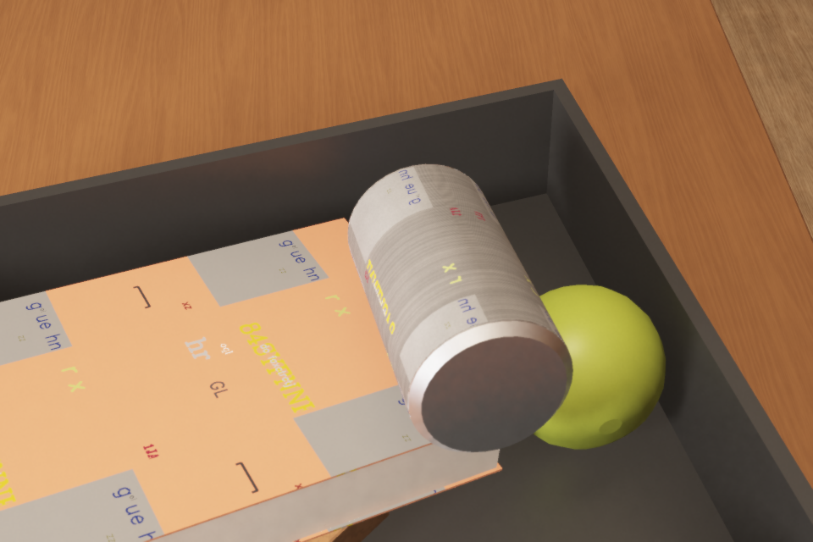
**Question:** Distance of the can at x=456, y=312 from the lens?
**Answer:** 17.9 inches

**Question:** Between the point at x=161, y=527 and the can at x=456, y=312, what's the distance?
**Answer:** 5.3 inches

**Question:** What's the camera depth reading for the point at x=161, y=527?
**Answer:** 17.4 inches

**Question:** How far from the camera would you say the point at x=446, y=432 is?
**Answer:** 18.4 inches

**Question:** Depth estimate for the point at x=187, y=513, please.
**Answer:** 17.7 inches

